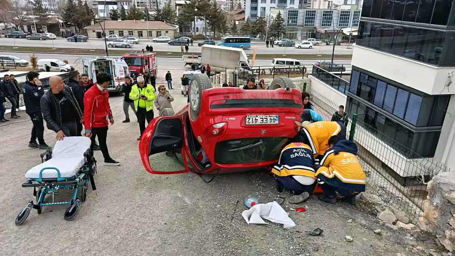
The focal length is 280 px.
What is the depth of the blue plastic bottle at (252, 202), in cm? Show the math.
Edges: (244, 204), (257, 198)
Actual size ~ 23.5 cm
Apparent size = sqrt((257 - 244)**2 + (204 - 198)**2) = 14 px
Depth = focal length * actual size / apparent size = 280 * 23.5 / 14 = 470.0 cm
